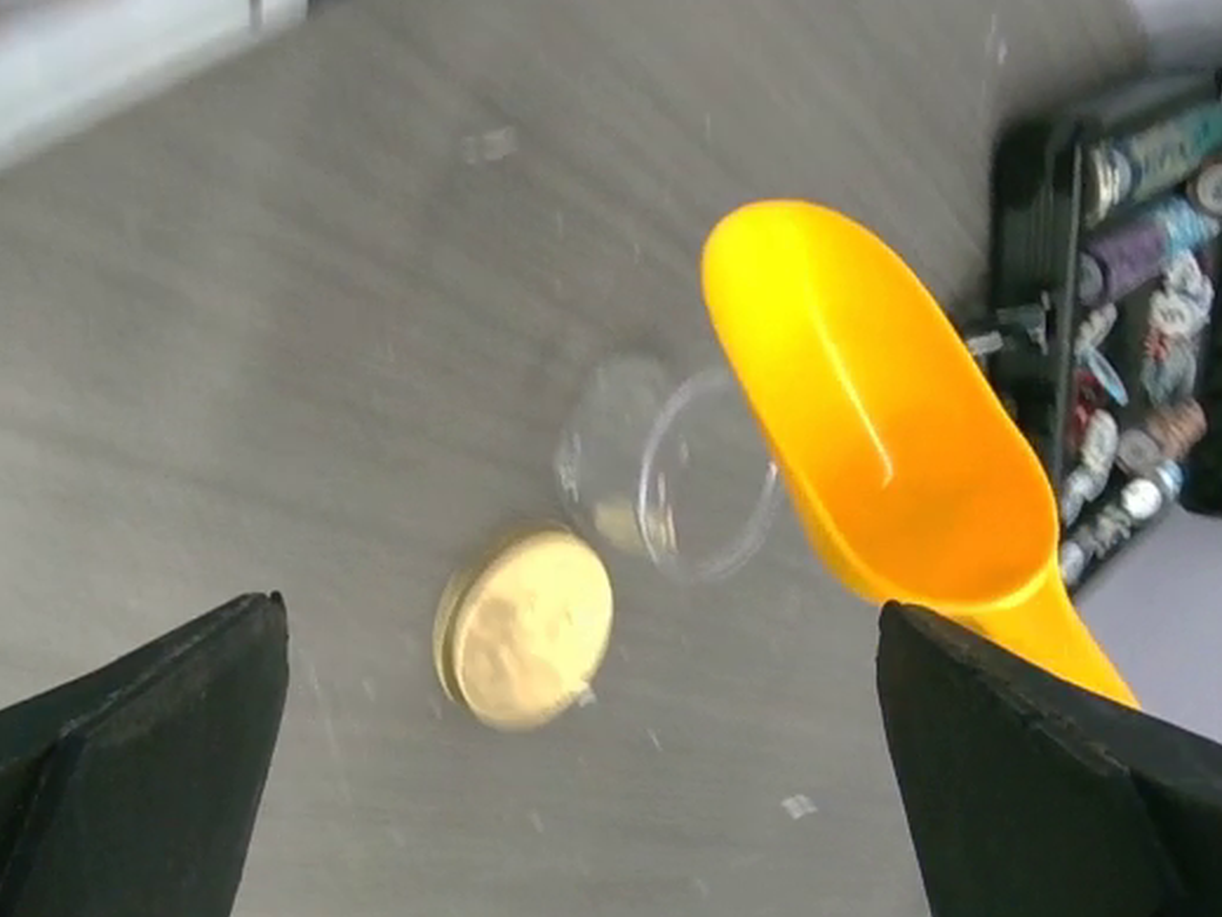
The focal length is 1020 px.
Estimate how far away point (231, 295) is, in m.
0.307
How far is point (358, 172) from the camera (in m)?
0.324
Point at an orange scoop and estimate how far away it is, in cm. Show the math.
Position in the image: (898, 445)
Edge pixels: (803, 520), (1011, 422)
Span in the image = √((1011 - 803)² + (520 - 422)²) = 230 px
Real span ≈ 6.2 cm
Distance = focal length · real span / span in the image = 1020 · 6.2 / 230 = 27.5 cm
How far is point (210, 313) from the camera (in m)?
0.304
